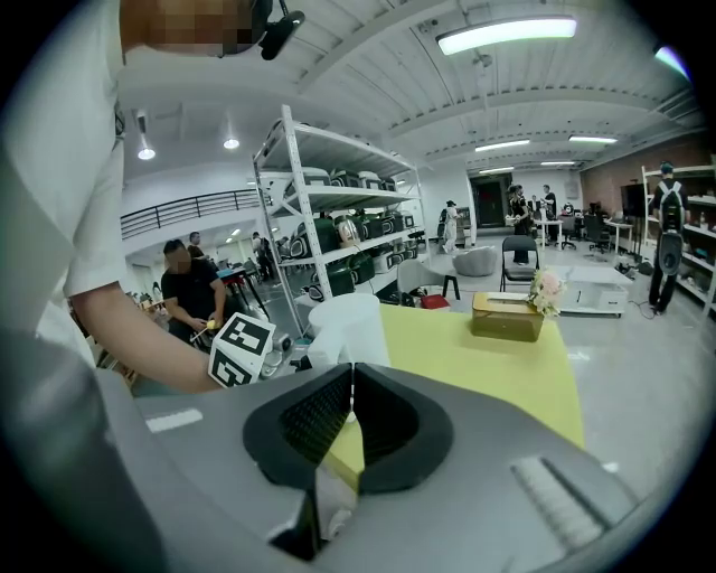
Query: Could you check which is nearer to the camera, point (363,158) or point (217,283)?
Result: Point (217,283) is nearer.
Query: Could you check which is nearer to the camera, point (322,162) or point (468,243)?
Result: Point (322,162) is nearer.
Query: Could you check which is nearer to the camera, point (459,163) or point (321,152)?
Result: Point (321,152) is nearer.
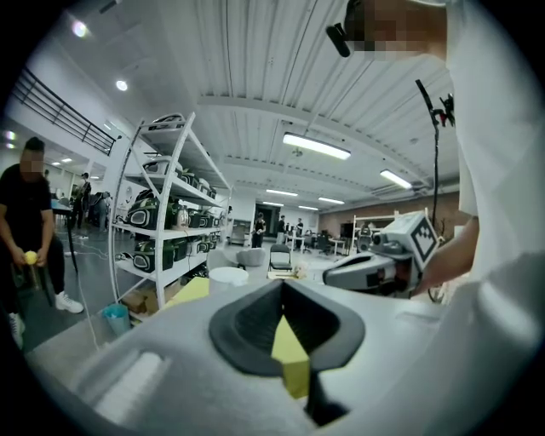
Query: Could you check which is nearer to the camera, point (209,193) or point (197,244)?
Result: Point (197,244) is nearer.
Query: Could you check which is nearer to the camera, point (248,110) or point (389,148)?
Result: Point (248,110) is nearer.
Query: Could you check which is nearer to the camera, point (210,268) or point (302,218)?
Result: Point (210,268) is nearer.
